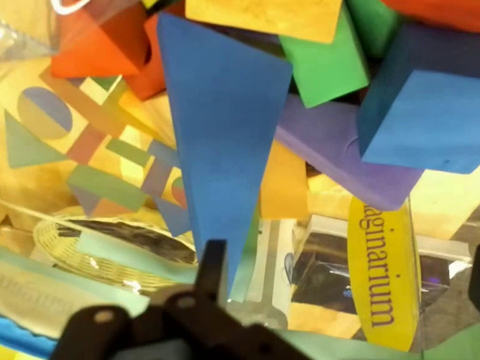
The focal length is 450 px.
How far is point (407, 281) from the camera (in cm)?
30.8
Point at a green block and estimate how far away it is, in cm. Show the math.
Location: (330, 64)
Opposite edges: (293, 68), (359, 44)
Apparent size = sqrt((359 - 293)**2 + (68 - 44)**2) = 70 px
Actual size ~ 3.6 cm
Distance = focal length * actual size / apparent size = 450 * 3.6 / 70 = 23.1 cm
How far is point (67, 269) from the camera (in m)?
0.256
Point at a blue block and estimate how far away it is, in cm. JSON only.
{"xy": [459, 85], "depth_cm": 22.3}
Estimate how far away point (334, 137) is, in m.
0.294
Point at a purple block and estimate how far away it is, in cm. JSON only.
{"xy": [316, 131], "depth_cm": 29.3}
